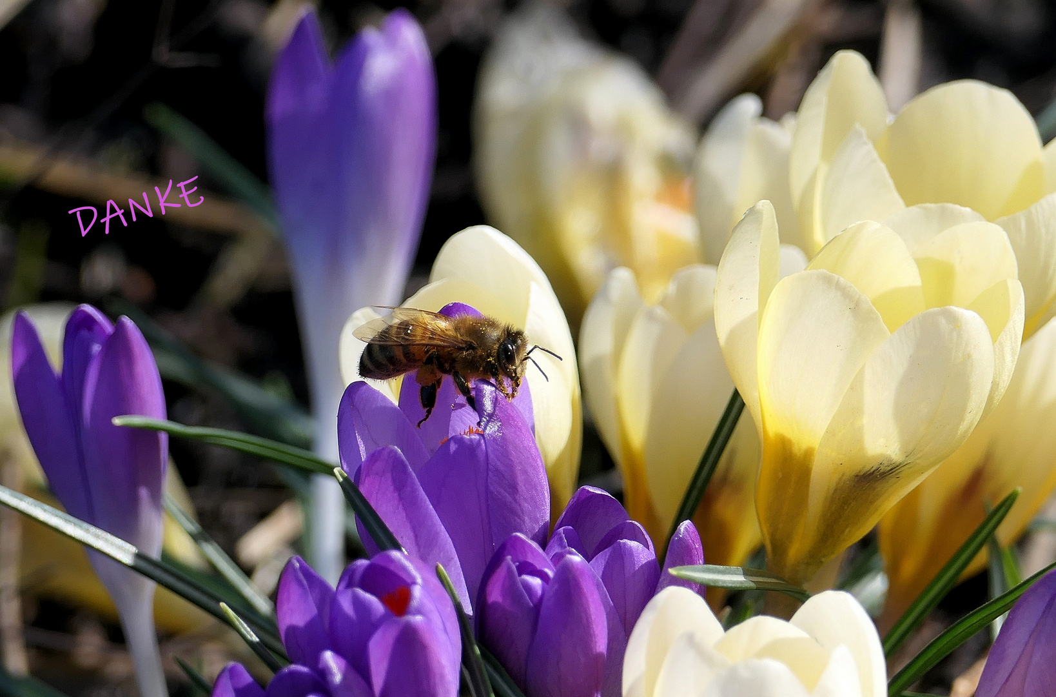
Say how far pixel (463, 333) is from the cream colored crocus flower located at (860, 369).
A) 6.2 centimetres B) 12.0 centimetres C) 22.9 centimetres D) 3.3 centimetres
D) 3.3 centimetres
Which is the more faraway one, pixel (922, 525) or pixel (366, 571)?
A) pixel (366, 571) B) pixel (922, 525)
B) pixel (922, 525)
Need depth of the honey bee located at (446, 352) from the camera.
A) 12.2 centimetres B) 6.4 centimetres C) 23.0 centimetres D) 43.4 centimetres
A) 12.2 centimetres
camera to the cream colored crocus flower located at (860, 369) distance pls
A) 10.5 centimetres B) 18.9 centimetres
A) 10.5 centimetres
